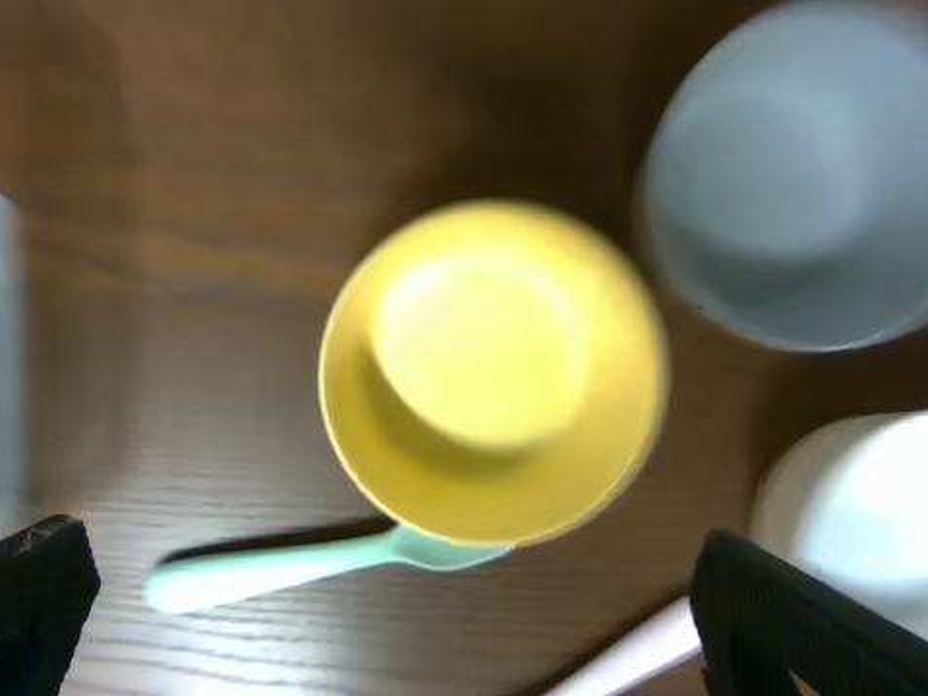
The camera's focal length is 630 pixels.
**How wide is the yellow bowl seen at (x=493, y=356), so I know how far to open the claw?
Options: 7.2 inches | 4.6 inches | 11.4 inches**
4.6 inches

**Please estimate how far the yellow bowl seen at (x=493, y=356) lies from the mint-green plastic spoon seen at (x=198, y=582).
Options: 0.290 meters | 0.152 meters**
0.152 meters

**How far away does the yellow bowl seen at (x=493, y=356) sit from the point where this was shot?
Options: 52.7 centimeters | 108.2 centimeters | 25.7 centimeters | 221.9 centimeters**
25.7 centimeters

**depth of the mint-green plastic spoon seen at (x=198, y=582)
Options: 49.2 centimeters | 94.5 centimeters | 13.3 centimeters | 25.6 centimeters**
25.6 centimeters

